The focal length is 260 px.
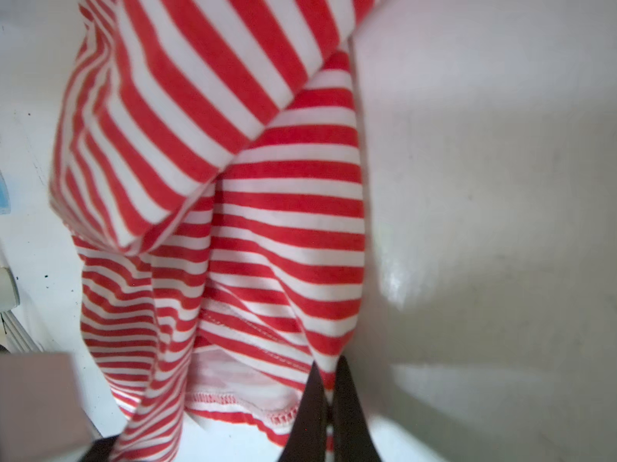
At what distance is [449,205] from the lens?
0.208 ft

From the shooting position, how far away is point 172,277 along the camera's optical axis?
0.108 metres

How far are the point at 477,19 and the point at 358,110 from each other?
0.103 feet

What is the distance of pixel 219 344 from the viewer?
12.2 cm

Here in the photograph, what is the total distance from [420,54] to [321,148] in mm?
32

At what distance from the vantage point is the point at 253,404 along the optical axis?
0.412 ft

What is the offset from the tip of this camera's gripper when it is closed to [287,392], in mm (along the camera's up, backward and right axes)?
(-16, -16, -15)

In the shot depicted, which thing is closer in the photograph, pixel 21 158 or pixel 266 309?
pixel 266 309

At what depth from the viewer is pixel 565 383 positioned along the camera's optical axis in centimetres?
5.8

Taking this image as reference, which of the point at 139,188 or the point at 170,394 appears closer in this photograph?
the point at 139,188

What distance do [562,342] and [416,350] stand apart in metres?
0.035

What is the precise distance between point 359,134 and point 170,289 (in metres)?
0.093

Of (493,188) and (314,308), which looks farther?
(314,308)

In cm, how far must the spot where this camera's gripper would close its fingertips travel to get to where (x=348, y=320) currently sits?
2.6

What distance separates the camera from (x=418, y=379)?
0.080 metres

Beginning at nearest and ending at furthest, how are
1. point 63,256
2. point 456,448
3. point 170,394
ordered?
point 456,448, point 170,394, point 63,256

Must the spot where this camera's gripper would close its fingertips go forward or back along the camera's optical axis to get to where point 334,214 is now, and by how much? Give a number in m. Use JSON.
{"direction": "back", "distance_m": 0.020}

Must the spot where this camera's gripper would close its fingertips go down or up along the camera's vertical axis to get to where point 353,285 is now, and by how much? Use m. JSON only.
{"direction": "up", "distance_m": 0.032}

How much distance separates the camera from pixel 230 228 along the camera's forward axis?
97mm

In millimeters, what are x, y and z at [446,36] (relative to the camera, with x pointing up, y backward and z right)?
(41, -55, 31)

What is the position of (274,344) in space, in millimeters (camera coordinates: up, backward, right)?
(-42, -105, -13)

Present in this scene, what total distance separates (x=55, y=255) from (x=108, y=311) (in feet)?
0.659

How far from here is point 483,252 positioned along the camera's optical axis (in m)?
0.061

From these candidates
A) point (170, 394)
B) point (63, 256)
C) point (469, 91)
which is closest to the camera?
point (469, 91)

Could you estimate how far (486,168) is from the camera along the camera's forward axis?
0.187 feet

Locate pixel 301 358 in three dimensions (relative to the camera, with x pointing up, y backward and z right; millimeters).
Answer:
(-45, -99, -2)

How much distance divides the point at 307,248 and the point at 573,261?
0.207ft
